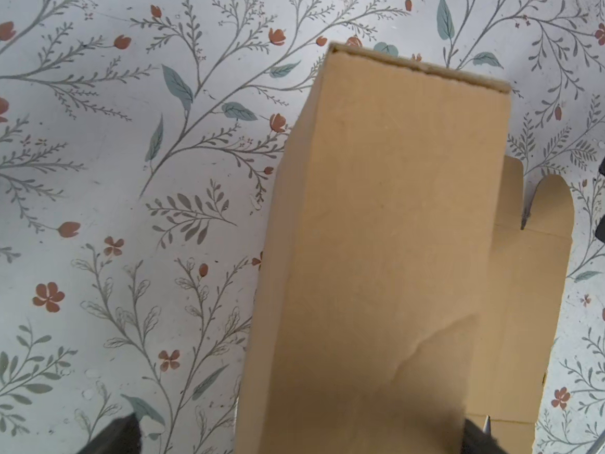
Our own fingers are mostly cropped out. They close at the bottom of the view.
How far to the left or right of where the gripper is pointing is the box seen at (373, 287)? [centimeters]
1.7 centimeters right
